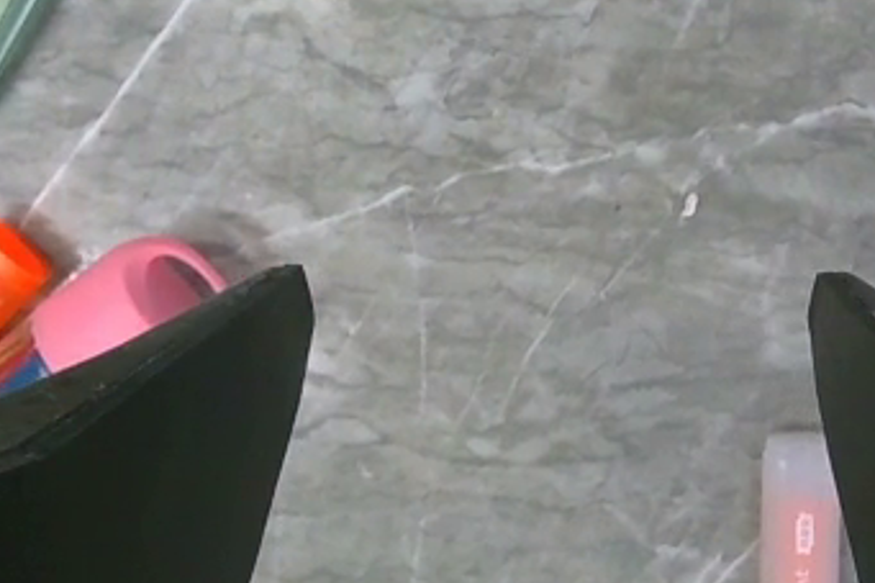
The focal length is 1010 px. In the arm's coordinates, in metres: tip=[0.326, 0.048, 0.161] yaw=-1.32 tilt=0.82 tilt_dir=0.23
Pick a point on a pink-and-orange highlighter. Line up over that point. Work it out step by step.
Pink-and-orange highlighter: at (801, 543)
Going straight down, the gripper lands at: (569, 199)
Gap right in the picture: about 0.068 m
Gap up in the picture: about -0.101 m
Picture right, in the arm's axes = (cos(yaw), sin(yaw)) = (cos(-1.32), sin(-1.32)) = (0.248, -0.969)
Picture up, in the arm's axes = (-sin(yaw), cos(yaw)) = (0.969, 0.248)
Move = gap right * picture right + gap up * picture up = 0.068 * (0.248, -0.969) + (-0.101) * (0.969, 0.248) = (-0.081, -0.091) m
New position = tip + move = (0.326, 0.048) + (-0.081, -0.091) = (0.245, -0.043) m
Length of the move = sqrt((-0.081)^2 + (-0.091)^2) = 0.122 m
Lined up already (within 0.02 m)? 0.122 >= 0.02, so no
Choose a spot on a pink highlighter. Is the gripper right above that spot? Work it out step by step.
Pink highlighter: at (144, 281)
Going straight down, the gripper lands at: (569, 199)
Gap right in the picture: about -0.112 m
Gap up in the picture: about -0.018 m
Picture right, in the arm's axes = (cos(yaw), sin(yaw)) = (cos(-1.32), sin(-1.32)) = (0.248, -0.969)
Picture up, in the arm's axes = (-sin(yaw), cos(yaw)) = (0.969, 0.248)
Move = gap right * picture right + gap up * picture up = -0.112 * (0.248, -0.969) + (-0.018) * (0.969, 0.248) = (-0.045, 0.104) m
New position = tip + move = (0.326, 0.048) + (-0.045, 0.104) = (0.281, 0.152) m
Length of the move = sqrt((-0.045)^2 + 0.104^2) = 0.113 m
Lined up (within 0.02 m)? 0.113 >= 0.02, so no
